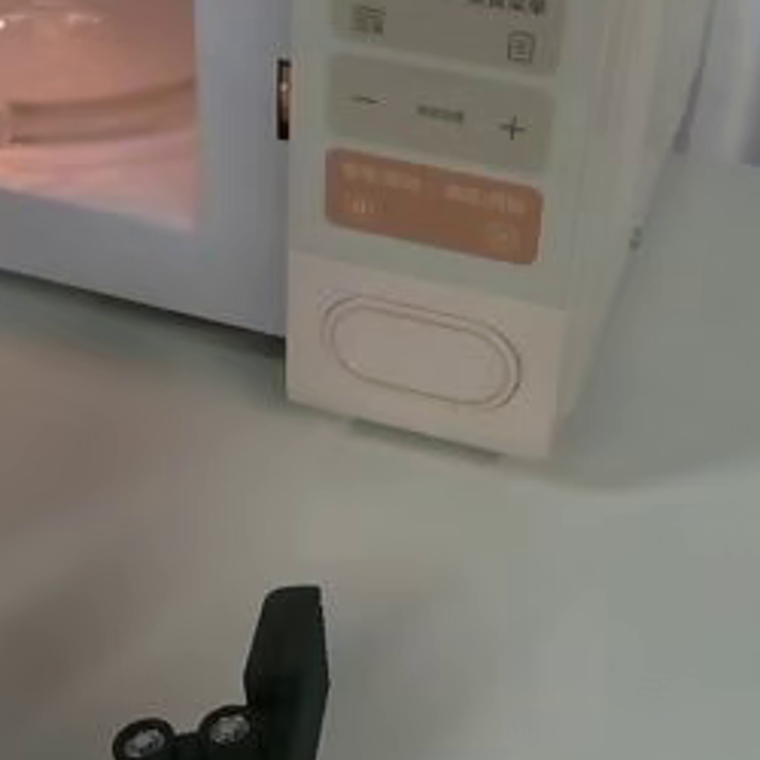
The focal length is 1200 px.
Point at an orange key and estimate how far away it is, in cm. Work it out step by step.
Position in the image: (439, 211)
Edge pixels: (327, 183), (538, 228)
Size in pixels = sqrt((538 - 327)^2 + (228 - 183)^2) = 216 px
Physical size: about 5.8 cm
Distance = focal length * physical size / size in pixels = 1200 * 5.8 / 216 = 32.2 cm
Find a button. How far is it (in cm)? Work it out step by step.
Position in the image: (433, 360)
Edge pixels: (321, 328), (519, 378)
Size in pixels = sqrt((519 - 321)^2 + (378 - 328)^2) = 204 px
Physical size: about 5.8 cm
Distance = focal length * physical size / size in pixels = 1200 * 5.8 / 204 = 34.1 cm
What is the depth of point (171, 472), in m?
0.35
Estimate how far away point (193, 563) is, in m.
0.32
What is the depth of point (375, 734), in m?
0.28
